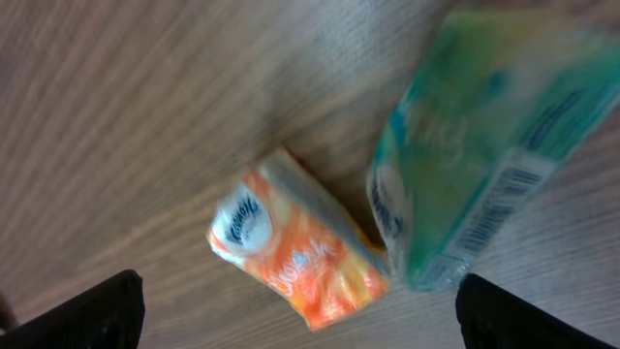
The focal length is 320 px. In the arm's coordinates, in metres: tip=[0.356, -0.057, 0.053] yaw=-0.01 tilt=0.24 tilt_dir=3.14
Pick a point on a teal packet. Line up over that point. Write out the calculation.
Teal packet: pixel (455, 194)
Going straight down, the gripper lands at: (329, 223)
Offset right in the picture ≈ 0.041 m
Offset up in the picture ≈ 0.026 m
Picture right, in the arm's axes = (cos(yaw), sin(yaw)) = (cos(-0.01), sin(-0.01)) = (1.000, -0.010)
Picture up, in the arm's axes = (-sin(yaw), cos(yaw)) = (0.010, 1.000)
Move = offset right × picture right + offset up × picture up = 0.041 × (1.000, -0.010) + 0.026 × (0.010, 1.000) = (0.041, 0.026) m
Target = tip + move = (0.356, -0.057) + (0.041, 0.026) = (0.397, -0.031) m
Length of the move = √(0.041² + 0.026²) = 0.049 m
Already lined up (within 0.02 m)? 0.049 ≥ 0.02, so no
